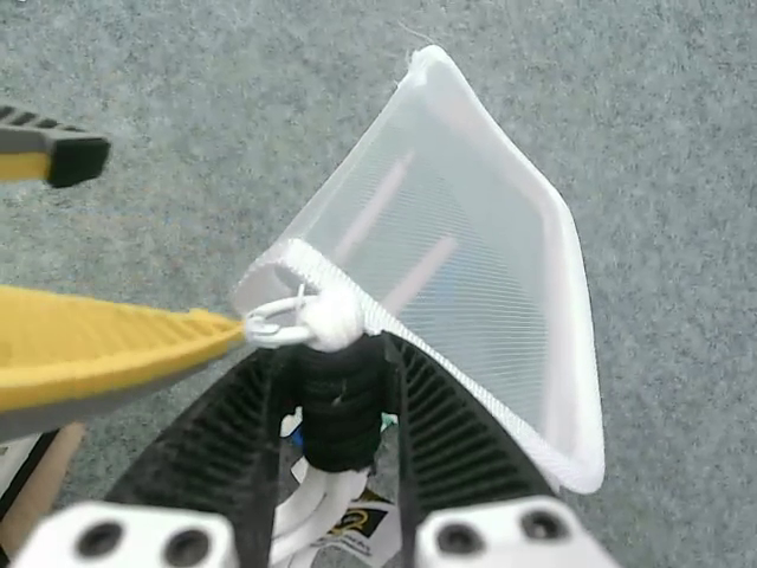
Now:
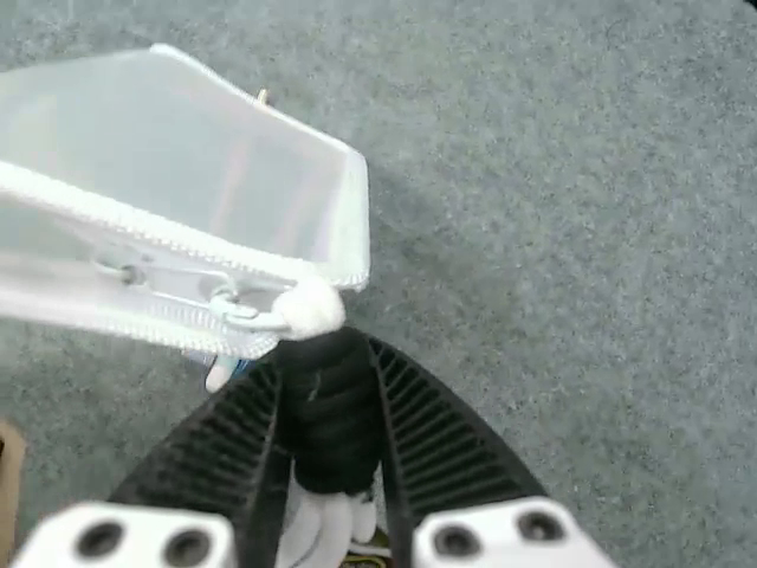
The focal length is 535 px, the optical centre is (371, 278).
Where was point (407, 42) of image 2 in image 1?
[565, 142]
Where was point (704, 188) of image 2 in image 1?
out of view
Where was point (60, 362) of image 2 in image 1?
hidden
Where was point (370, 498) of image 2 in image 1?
on the gripper
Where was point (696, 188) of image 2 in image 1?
out of view
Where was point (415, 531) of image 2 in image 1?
on the gripper
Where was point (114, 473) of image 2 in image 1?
hidden
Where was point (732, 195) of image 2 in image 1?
out of view
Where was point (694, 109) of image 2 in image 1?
out of view
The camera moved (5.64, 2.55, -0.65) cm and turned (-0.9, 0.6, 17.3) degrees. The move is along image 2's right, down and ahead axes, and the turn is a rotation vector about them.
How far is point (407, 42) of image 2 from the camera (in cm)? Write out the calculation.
Same point in image 1: (565, 142)
Lens distortion: small
Corrected for the turn = (565, 142) rotated by (0.9, -0.6, -17.3) degrees = (509, 83)
Shift in x = 509 - 407 = 102 px
Pixels from centre = 509 - 371 = 138 px
Depth = (focal length * move right - pixels from centre * move ahead) / shift = (535 * 5.64 - 138 * (-0.65)) / 102 = (3017.4 - (-89.7)) / 102 = 3107.1 / 102 = 30.5 cm
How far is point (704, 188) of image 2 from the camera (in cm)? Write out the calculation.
Same point in image 1: out of view, so can't triangulate
Estimated depth ≈ 31.0 cm
